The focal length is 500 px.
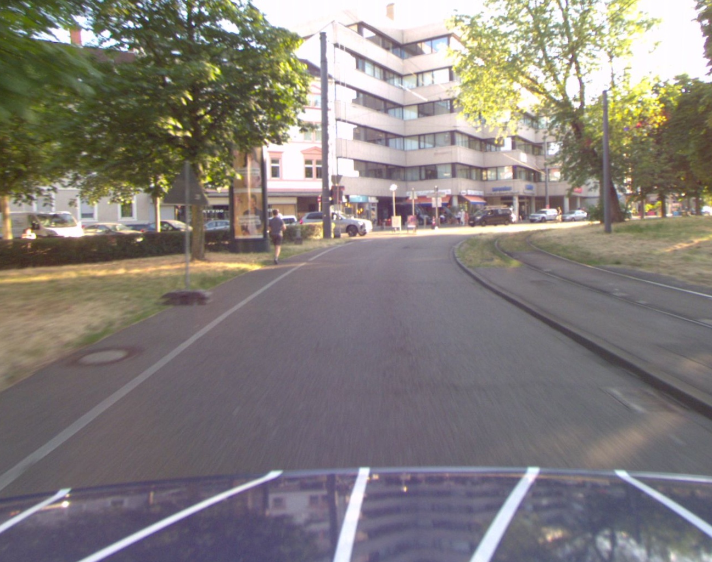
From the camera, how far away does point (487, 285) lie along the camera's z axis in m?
11.0

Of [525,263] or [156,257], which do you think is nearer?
[525,263]

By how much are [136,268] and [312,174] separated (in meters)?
37.1

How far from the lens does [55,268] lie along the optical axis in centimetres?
1479

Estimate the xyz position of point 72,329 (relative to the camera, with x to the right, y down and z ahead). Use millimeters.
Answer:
(-4052, 653, 7366)

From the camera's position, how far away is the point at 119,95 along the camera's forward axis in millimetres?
10931

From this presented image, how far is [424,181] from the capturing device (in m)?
61.5

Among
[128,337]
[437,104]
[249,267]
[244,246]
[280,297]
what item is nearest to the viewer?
[128,337]

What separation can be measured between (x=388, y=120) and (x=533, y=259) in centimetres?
4598

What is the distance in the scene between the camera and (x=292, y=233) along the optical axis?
2492 cm

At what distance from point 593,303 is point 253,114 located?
9.50m

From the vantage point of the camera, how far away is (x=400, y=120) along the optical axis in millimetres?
60486

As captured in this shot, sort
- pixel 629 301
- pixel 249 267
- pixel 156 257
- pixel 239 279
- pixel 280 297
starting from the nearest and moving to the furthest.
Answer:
pixel 629 301 → pixel 280 297 → pixel 239 279 → pixel 249 267 → pixel 156 257

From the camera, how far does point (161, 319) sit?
8318 millimetres

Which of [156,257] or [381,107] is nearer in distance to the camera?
[156,257]

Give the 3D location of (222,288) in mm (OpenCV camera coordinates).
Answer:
(-3035, 101, 11530)

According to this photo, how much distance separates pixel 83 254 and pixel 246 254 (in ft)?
17.2

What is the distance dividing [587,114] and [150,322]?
94.9 ft

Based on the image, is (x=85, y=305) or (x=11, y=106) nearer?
(x=11, y=106)

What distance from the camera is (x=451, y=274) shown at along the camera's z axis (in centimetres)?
1346

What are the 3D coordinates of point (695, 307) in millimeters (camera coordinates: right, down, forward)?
(5415, 393, 7982)

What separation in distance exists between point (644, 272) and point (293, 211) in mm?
39850

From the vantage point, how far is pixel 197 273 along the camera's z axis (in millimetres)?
13103
